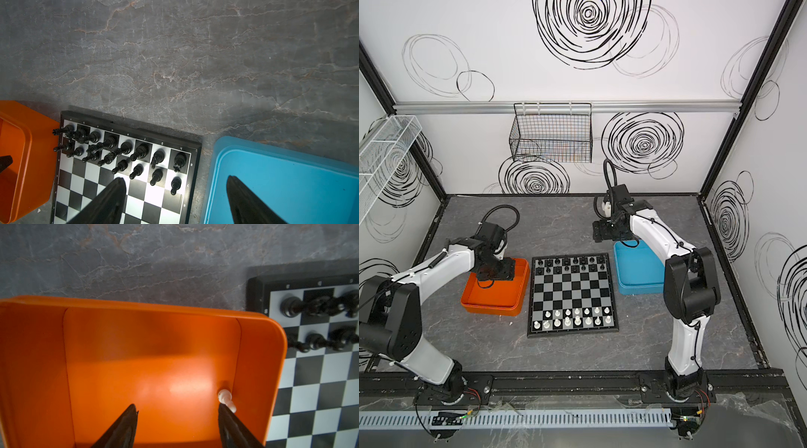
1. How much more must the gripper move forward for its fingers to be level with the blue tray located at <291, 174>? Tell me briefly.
Around 2.2in to go.
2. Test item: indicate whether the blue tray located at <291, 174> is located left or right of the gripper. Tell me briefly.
Looks like right.
